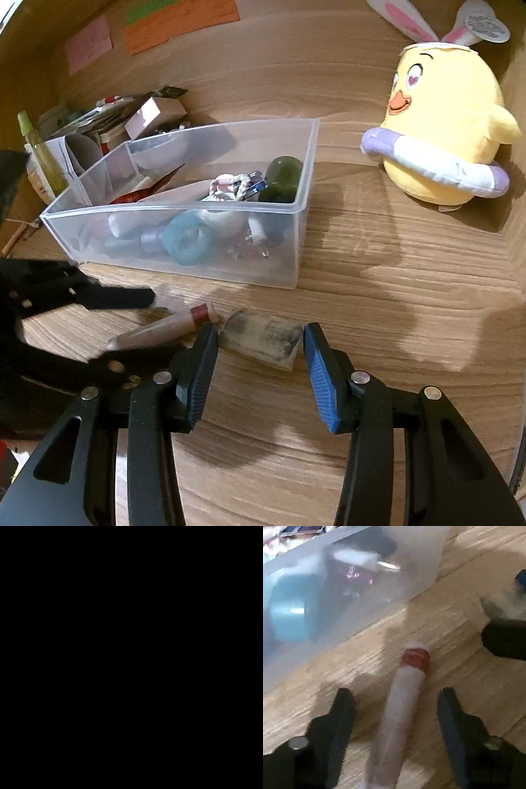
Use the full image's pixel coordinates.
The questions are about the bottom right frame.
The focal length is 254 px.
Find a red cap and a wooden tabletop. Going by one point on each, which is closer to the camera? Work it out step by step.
Red cap: at (415, 659), depth: about 13.3 cm
Wooden tabletop: at (501, 537), depth: about 21.0 cm
Comparison: 13.3 < 21.0
Closer to the camera: red cap
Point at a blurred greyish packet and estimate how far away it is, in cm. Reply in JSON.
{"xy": [509, 606], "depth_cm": 12.1}
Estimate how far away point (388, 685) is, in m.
0.135
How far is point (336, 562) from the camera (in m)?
0.099
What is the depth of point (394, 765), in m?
0.105
